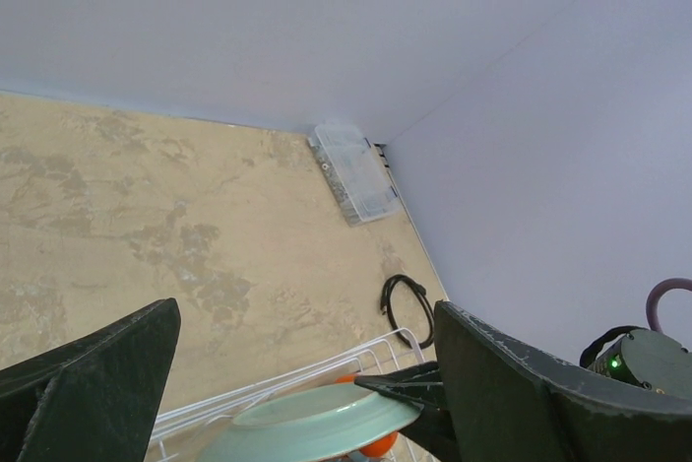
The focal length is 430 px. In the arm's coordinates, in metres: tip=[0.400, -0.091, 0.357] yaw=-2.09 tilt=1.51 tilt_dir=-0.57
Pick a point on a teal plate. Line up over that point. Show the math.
Teal plate: at (315, 424)
Going straight down, the gripper lands at: (58, 455)
Offset right in the image ≈ 0.117 m
Offset up in the image ≈ 0.006 m
Image right, in the arm's axes = (cos(yaw), sin(yaw)) = (cos(-2.09), sin(-2.09)) = (-0.496, -0.868)
Image up, in the arm's axes = (-sin(yaw), cos(yaw)) = (0.868, -0.496)
Move = offset right × image right + offset up × image up = 0.117 × (-0.496, -0.868) + 0.006 × (0.868, -0.496) = (-0.053, -0.105) m
New position = tip + move = (0.400, -0.091) + (-0.053, -0.105) = (0.347, -0.196) m
Length of the move = √((-0.053)² + (-0.105)²) = 0.118 m
Lined up before the move (within 0.02 m)? 0.118 ≥ 0.02, so no
